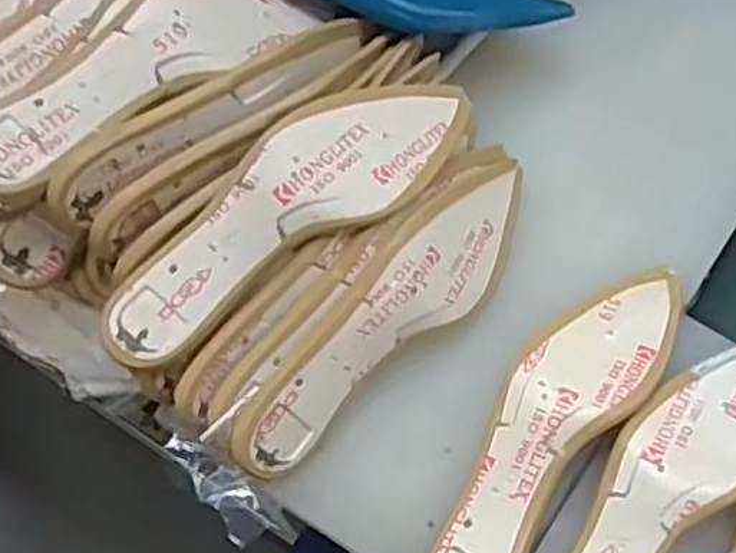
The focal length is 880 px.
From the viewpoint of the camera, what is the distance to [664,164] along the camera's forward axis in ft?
2.10

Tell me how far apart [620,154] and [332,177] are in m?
0.24

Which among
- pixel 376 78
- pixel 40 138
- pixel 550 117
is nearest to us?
pixel 40 138

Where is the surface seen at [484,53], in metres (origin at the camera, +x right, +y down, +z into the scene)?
(0.090, -0.166, 0.680)

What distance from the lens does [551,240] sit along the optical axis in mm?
597

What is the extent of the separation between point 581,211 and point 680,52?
0.18 meters

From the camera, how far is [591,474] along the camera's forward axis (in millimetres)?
511

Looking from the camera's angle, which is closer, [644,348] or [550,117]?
[644,348]

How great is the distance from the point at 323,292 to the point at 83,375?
0.543 ft

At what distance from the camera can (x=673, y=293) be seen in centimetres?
55.2

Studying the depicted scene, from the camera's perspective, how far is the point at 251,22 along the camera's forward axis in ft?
1.86

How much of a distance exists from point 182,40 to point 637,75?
1.152ft

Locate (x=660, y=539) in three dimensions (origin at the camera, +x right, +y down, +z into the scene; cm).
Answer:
(16.6, 14.8, 46.9)

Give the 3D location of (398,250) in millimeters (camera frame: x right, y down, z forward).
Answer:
(19, -14, 525)

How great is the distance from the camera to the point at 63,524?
1343 mm

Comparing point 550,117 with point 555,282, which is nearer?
point 555,282

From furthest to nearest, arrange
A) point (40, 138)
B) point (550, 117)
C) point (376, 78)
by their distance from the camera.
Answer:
point (550, 117), point (376, 78), point (40, 138)

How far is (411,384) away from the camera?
1.791ft

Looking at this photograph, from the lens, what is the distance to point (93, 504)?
134.8cm

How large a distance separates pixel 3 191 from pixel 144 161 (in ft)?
0.25

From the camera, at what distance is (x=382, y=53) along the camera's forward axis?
0.58m

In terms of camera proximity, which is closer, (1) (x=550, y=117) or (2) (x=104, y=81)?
(2) (x=104, y=81)

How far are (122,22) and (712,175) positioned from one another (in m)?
0.41
